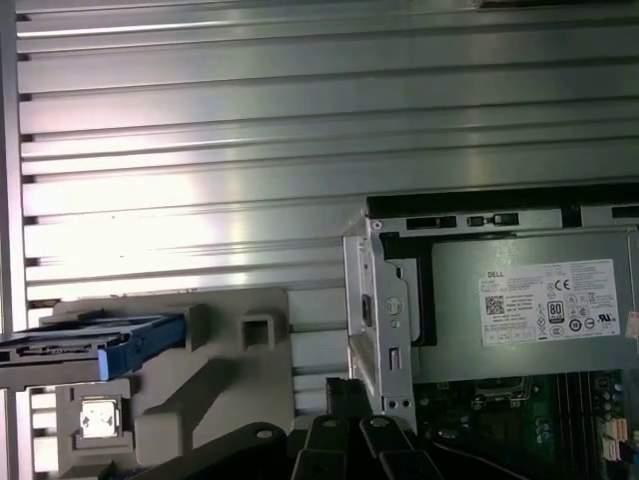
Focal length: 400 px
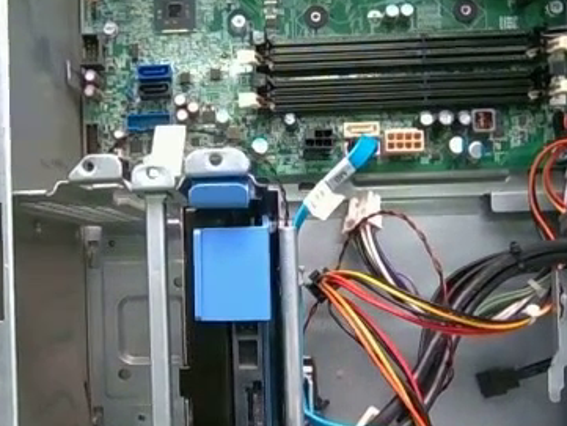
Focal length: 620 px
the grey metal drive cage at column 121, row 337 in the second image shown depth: 32.2 centimeters
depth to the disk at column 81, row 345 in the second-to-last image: 21.9 centimeters
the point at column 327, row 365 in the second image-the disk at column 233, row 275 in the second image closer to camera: The disk at column 233, row 275 in the second image
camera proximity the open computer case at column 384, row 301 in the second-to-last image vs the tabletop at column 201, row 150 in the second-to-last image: The open computer case
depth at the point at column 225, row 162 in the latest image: 17.3 centimeters
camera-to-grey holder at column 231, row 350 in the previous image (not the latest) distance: 36.5 centimeters
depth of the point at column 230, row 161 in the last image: 17.3 centimeters
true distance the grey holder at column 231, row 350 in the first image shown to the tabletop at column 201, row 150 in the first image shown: 19.1 centimeters
